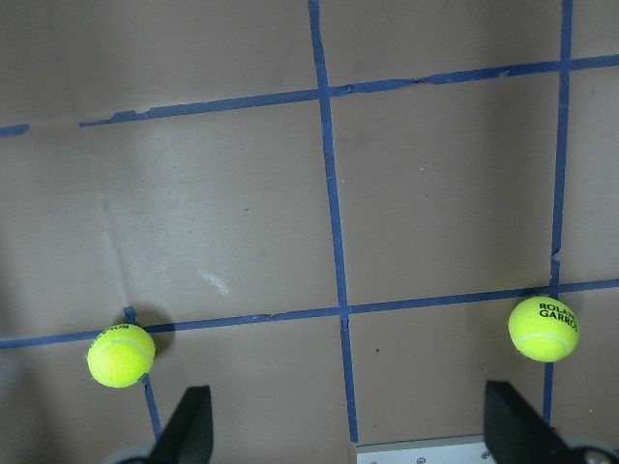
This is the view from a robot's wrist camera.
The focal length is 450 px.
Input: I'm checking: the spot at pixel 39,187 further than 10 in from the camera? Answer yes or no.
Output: yes
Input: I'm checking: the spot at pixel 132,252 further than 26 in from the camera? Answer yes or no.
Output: no
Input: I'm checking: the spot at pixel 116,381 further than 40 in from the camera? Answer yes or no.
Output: no
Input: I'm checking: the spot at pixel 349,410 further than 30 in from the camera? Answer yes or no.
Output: no
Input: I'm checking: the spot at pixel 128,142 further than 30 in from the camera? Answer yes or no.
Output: no
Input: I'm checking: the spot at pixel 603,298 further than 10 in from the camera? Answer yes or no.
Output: yes
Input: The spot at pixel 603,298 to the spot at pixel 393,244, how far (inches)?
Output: roughly 9.8 in
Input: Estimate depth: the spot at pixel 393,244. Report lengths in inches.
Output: roughly 19.2 in
